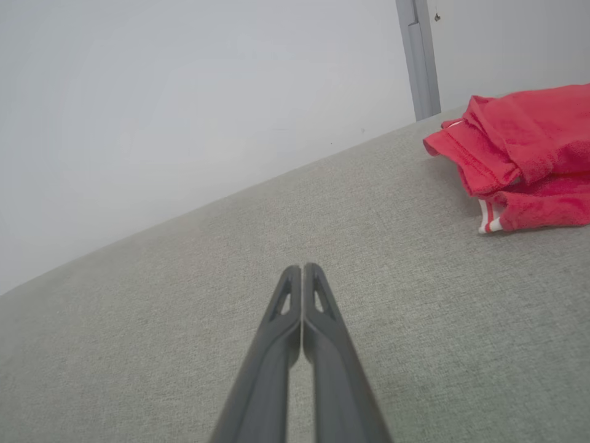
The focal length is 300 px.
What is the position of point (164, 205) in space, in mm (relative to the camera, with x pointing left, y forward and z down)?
(286, 665, -34)

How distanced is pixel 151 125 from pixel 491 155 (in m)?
0.565

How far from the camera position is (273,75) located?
0.548 meters

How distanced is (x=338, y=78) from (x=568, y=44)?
459mm

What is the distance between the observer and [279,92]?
1.848 ft

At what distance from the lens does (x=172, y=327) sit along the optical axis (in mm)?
264

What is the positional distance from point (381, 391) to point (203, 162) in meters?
0.555

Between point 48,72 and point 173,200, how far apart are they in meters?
0.309

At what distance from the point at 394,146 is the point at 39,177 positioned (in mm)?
690

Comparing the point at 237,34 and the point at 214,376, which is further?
the point at 237,34

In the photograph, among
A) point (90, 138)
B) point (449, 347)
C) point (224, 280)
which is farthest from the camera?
point (90, 138)

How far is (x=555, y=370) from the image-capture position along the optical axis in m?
0.145

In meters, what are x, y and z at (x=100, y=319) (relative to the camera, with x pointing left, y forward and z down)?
(0.206, 0.318, 0.104)

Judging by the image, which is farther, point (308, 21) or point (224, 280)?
point (308, 21)

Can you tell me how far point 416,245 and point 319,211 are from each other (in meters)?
0.113

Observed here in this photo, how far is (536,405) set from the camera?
138mm

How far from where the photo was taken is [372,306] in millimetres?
208

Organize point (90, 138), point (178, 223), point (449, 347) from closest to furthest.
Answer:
point (449, 347), point (178, 223), point (90, 138)

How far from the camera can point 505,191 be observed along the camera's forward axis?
0.210m

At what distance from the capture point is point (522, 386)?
5.73 inches

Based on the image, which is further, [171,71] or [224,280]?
[171,71]

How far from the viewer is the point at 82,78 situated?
1.717ft

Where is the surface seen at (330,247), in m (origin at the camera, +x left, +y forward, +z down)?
(-0.031, 0.267, 0.023)
